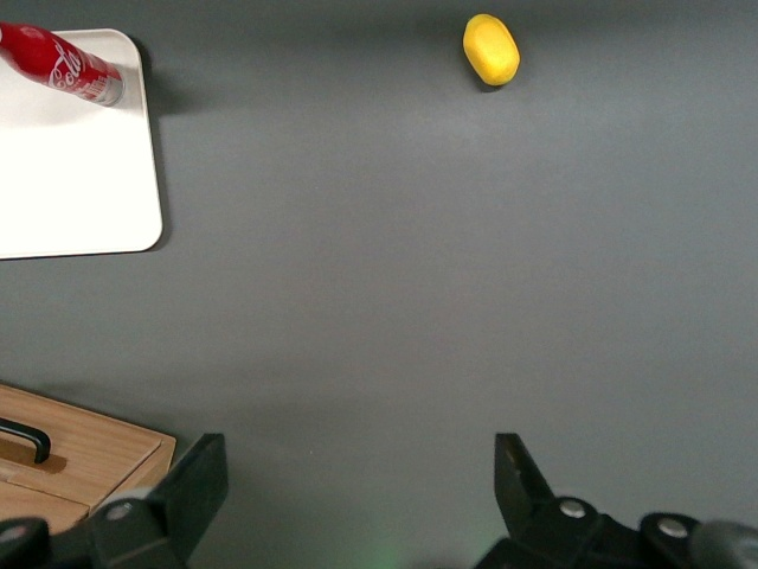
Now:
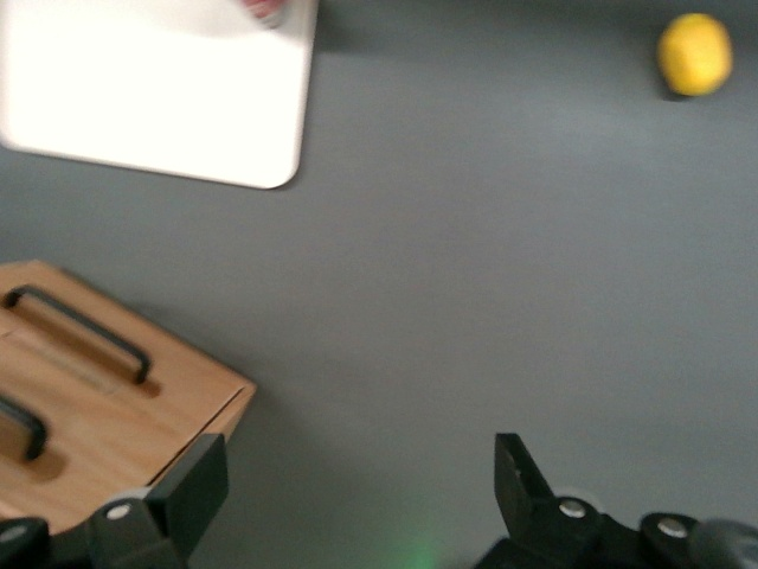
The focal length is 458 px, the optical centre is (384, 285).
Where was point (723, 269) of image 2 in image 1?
[577, 231]
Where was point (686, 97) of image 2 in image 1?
[497, 87]
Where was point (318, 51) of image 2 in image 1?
[155, 116]
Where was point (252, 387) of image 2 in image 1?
[171, 440]
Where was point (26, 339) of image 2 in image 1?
out of view
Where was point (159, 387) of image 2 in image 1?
[62, 461]
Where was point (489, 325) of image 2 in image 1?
[380, 331]
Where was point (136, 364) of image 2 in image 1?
[34, 445]
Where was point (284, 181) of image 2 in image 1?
[157, 240]
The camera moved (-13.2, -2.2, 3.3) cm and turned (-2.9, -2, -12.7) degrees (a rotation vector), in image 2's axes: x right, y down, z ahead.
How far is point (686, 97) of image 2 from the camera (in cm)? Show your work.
In image 1: (497, 87)
Lens distortion: small
Without the rotation = (497, 87) rotated by (2.9, 2, 12.7) degrees = (562, 89)
Disparity in x = 562 - 686 = -124 px
Pixels from centre = 562 - 384 = 178 px
Depth = (focal length × move right - pixels from centre × move ahead) / disparity = (458 × (-13.2) - 178 × 3.3) / (-124) = (-6045.6 - 587.4) / (-124) = -6633 / (-124) = 53.5 cm
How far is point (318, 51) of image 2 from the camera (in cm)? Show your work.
In image 1: (155, 116)
Lens distortion: small
Without the rotation = (155, 116) rotated by (2.9, 2, 12.7) degrees = (215, 47)
Disparity in x = 215 - 318 = -103 px
Pixels from centre = 215 - 384 = -169 px
Depth = (focal length × move right - pixels from centre × move ahead) / disparity = (458 × (-13.2) - (-169) × 3.3) / (-103) = (-6045.6 - (-557.7)) / (-103) = -5487.9 / (-103) = 53.3 cm
